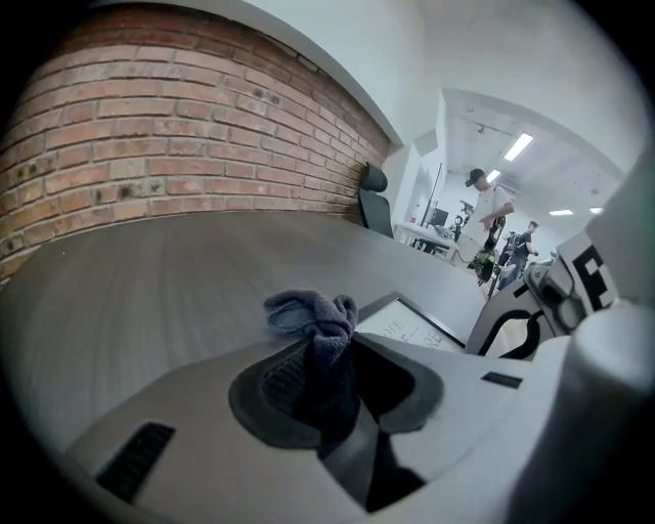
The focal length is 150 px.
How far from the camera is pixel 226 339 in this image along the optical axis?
0.12 metres

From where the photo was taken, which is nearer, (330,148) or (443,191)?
(330,148)

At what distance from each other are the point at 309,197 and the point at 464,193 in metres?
4.49

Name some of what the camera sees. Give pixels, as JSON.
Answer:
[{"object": "cloth", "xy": [312, 317]}, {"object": "brick wall", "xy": [155, 124]}]

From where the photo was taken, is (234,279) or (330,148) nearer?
(234,279)

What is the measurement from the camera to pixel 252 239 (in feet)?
1.05

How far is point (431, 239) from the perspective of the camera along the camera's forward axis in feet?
3.83

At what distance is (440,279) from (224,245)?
0.52 meters

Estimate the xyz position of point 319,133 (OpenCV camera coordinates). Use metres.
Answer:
(-0.052, -0.599, 0.615)

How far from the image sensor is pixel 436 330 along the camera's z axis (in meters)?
0.18

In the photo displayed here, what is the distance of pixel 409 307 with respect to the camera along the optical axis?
0.21 meters

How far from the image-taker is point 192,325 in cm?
11.3

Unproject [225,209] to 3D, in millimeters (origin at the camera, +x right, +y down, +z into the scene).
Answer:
(-373, -178, 474)

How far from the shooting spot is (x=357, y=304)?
0.21 m

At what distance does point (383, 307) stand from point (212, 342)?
0.659 ft

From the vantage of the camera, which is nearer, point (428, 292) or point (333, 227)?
point (428, 292)

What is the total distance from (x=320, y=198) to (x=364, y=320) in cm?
76.7

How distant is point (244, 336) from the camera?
125 millimetres
